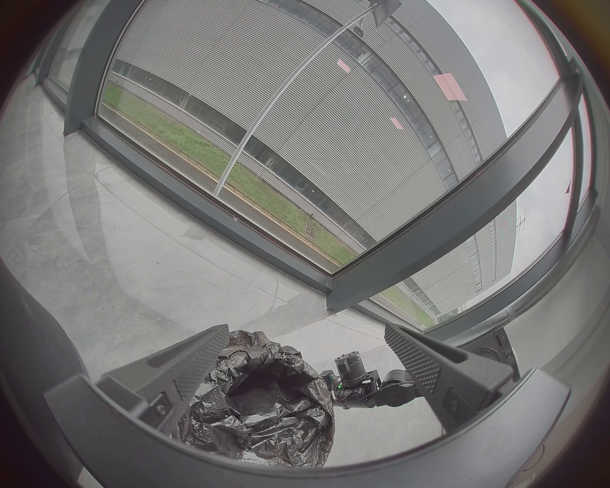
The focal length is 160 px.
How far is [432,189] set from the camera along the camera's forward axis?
19.23 inches

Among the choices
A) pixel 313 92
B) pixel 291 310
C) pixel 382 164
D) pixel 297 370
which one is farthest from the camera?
pixel 291 310

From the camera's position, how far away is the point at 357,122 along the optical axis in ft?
1.264

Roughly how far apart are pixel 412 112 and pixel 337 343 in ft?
2.815

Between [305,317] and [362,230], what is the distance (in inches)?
15.72

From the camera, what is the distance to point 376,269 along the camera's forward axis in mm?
607

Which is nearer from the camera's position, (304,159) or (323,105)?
(323,105)

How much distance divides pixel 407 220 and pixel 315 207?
366 mm

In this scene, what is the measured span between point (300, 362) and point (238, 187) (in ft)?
1.765

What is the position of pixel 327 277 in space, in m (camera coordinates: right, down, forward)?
(0.104, 0.146, 0.761)

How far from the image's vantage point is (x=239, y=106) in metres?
0.365

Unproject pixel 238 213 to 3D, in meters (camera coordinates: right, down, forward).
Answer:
(-0.250, -0.120, 0.586)

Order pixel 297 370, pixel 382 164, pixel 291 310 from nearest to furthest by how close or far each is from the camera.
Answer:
pixel 297 370 < pixel 382 164 < pixel 291 310

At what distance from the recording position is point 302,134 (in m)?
0.419

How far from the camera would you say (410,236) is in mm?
555

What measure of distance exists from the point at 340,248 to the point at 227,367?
23.44 inches

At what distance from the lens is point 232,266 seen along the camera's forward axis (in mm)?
513

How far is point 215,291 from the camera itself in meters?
0.429

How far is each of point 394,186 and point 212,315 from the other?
679mm

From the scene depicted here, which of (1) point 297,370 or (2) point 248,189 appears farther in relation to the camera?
(2) point 248,189

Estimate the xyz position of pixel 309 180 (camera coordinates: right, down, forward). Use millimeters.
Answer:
(12, -210, 514)

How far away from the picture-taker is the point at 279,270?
644 mm

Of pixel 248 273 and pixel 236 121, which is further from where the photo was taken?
pixel 248 273
